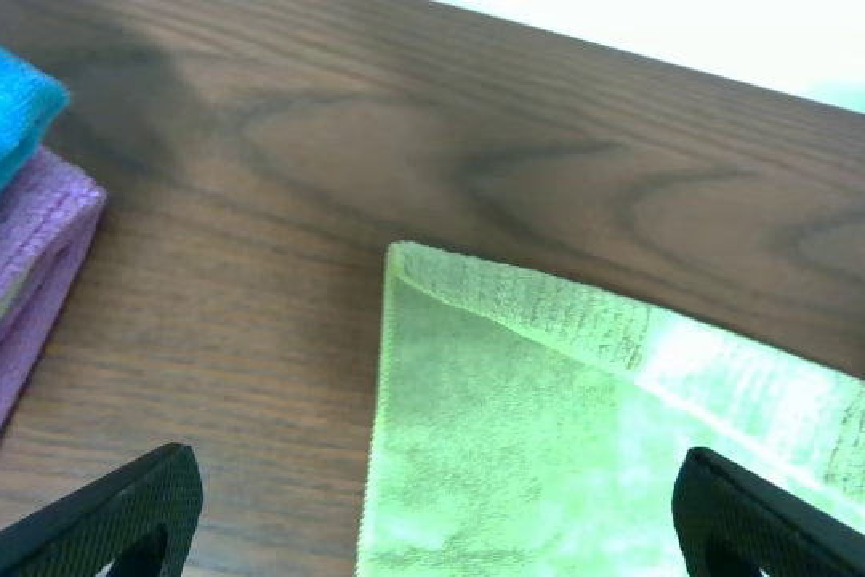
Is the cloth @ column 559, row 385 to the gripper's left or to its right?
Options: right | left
right
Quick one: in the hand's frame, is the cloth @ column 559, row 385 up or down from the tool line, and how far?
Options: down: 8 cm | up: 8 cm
down: 8 cm
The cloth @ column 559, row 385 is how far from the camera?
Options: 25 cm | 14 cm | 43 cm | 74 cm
25 cm
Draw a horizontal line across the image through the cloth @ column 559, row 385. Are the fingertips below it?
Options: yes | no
yes
